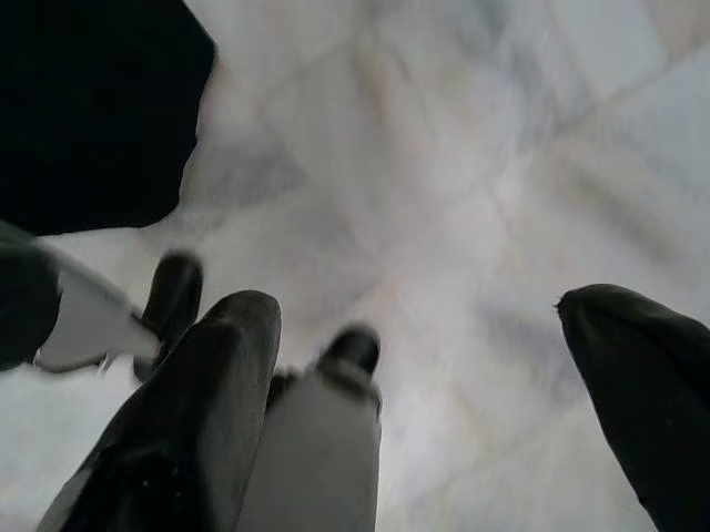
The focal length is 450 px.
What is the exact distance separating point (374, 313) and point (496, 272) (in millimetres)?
178

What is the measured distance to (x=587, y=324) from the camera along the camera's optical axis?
0.290 ft

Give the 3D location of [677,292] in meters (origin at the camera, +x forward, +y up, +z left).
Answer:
(0.601, -0.045, -0.435)

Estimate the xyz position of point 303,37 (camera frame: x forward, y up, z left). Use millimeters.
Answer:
(648, 322, 75)

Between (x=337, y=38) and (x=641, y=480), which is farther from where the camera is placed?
(x=337, y=38)

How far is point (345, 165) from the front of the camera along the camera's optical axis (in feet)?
2.08

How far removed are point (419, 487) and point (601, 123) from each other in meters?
0.56

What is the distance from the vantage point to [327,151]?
2.087 feet

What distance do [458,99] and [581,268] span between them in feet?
0.95

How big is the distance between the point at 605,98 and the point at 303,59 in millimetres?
425

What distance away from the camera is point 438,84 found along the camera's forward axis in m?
0.63

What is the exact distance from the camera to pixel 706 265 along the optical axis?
0.60 metres

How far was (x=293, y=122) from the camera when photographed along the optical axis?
641 millimetres

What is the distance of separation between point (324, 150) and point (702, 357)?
604 mm

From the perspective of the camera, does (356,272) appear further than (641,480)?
Yes

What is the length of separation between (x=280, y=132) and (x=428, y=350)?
0.37 meters

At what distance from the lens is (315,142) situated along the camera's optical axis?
0.64 meters

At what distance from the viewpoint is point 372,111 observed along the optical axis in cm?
63.4

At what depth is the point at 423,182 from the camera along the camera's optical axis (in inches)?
24.62

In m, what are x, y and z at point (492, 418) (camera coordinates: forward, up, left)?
(0.615, -0.220, -0.189)
